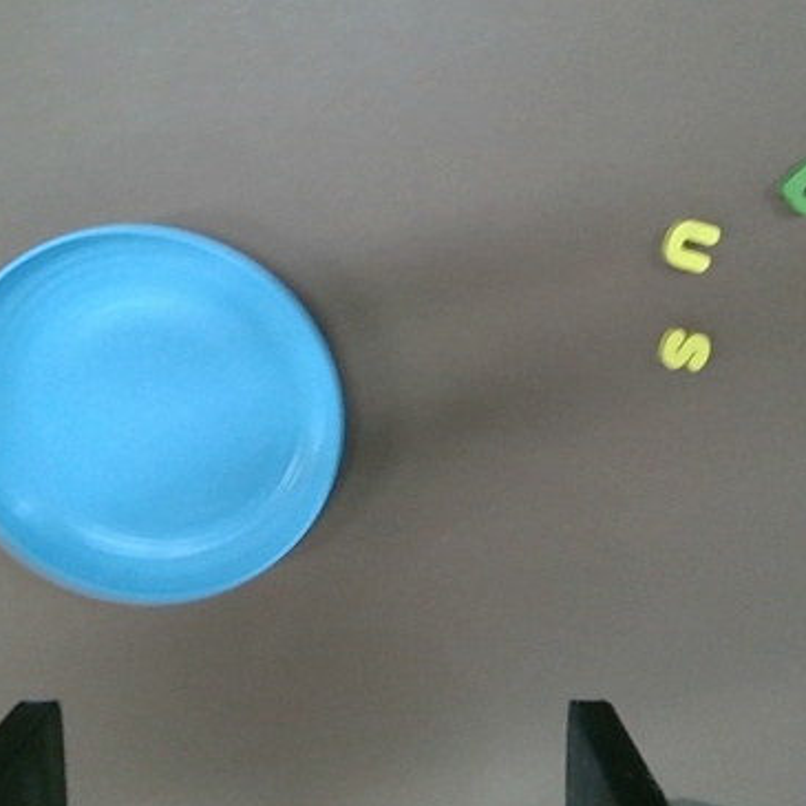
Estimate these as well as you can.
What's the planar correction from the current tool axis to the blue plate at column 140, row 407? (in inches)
4.3 inches left, 1.3 inches up
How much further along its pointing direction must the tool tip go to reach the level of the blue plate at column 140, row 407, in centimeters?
28.1 centimeters
